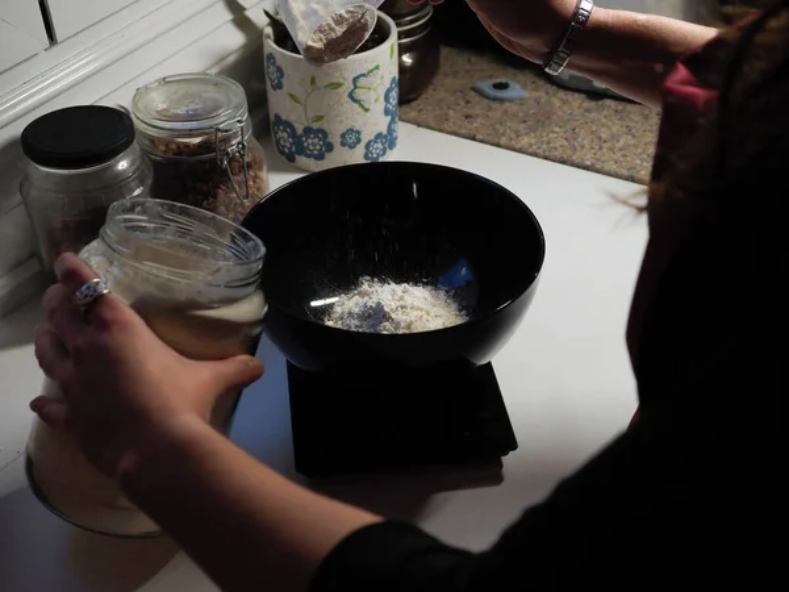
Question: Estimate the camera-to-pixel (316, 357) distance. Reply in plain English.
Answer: Maybe 96.4 centimetres.

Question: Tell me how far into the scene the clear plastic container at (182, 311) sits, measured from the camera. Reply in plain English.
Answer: I'd estimate 90.1 centimetres.

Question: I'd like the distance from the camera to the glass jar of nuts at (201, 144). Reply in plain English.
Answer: The glass jar of nuts at (201, 144) sits about 116.6 centimetres away.

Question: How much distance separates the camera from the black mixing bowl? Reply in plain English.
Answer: Maybe 116.5 centimetres.

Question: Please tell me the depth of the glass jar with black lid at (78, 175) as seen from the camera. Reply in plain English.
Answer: About 110.3 centimetres from the camera.

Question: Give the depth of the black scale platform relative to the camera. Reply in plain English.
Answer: 101.3 centimetres.

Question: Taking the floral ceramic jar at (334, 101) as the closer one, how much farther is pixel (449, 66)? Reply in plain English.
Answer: Something like 29.6 centimetres.

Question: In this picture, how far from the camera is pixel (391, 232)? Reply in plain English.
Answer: About 116.2 centimetres.

